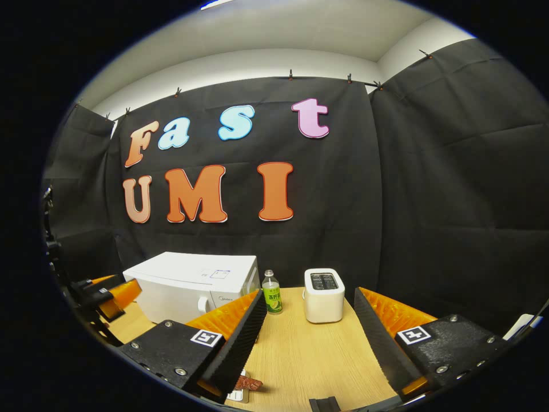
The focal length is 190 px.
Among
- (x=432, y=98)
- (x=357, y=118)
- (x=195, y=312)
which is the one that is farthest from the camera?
(x=357, y=118)

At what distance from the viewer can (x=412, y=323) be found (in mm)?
64

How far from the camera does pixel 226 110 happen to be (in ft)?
2.86

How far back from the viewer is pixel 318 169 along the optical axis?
0.89m

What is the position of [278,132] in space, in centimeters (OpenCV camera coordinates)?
(0.8, -43.1, 87.3)

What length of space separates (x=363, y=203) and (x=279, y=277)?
2.061 ft

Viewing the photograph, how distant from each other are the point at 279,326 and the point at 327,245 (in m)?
0.53

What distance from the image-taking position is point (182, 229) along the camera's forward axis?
2.951ft

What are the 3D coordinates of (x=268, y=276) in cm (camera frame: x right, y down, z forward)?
(-3.1, 29.3, 62.3)

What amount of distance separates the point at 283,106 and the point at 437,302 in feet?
4.50

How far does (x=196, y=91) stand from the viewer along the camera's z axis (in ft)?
2.87

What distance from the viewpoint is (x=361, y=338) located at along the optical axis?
0.36 m

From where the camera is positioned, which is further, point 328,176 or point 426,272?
point 328,176

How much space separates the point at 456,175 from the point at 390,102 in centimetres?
66.8

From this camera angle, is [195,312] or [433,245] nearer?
[195,312]

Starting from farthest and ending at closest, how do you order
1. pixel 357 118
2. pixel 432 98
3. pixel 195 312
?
pixel 357 118, pixel 432 98, pixel 195 312

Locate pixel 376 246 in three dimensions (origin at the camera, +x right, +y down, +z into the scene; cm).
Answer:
(53.8, 25.2, 83.6)

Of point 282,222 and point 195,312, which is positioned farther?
point 282,222

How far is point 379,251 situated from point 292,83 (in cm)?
122.9

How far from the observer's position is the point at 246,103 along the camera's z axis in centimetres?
87.2

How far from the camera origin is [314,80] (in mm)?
862

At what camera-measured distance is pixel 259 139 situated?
87.1 cm

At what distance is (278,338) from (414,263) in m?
0.72
